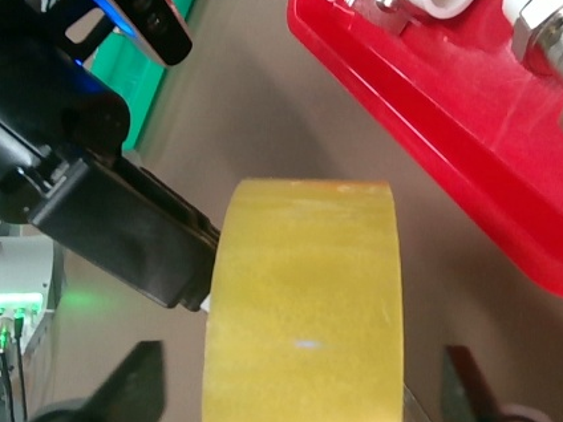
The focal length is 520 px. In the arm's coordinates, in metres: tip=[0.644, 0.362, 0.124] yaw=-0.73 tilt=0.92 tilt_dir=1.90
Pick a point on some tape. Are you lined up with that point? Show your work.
Tape: at (303, 305)
Where the gripper would land if it went straight down: (518, 345)
Gap right in the picture ~ 0.026 m (as if seen from straight overhead; perspective puts the point's pixel left of the landing spot)
Gap up in the picture ~ 0.016 m
Picture right, in the arm's axes = (cos(yaw), sin(yaw)) = (cos(-0.73), sin(-0.73)) = (0.745, -0.667)
Picture up, in the arm's axes = (-sin(yaw), cos(yaw)) = (0.667, 0.745)
Move = gap right * picture right + gap up * picture up = 0.026 * (0.745, -0.667) + 0.016 * (0.667, 0.745) = (0.030, -0.005) m
Goal = tip + move = (0.644, 0.362) + (0.030, -0.005) = (0.674, 0.357) m
Length of the move = sqrt(0.030**2 + (-0.005)**2) = 0.030 m
Lined up (within 0.02 m)? 0.030 >= 0.02, so no
